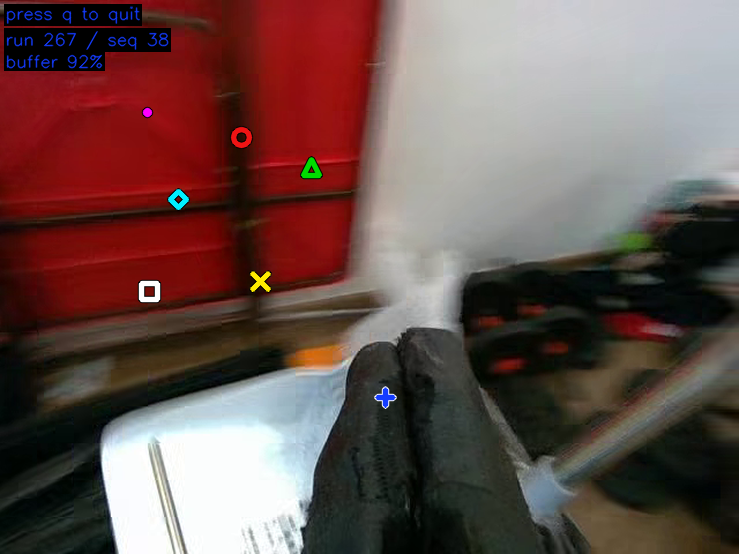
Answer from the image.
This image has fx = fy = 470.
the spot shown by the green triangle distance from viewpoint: 86.1 cm.
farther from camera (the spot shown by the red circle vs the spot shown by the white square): The spot shown by the white square.
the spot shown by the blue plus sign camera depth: 7.5 cm.
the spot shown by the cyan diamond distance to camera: 79.8 cm.
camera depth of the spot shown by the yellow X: 90.4 cm.
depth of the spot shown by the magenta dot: 70.5 cm.
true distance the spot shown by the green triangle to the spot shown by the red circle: 15.2 cm.
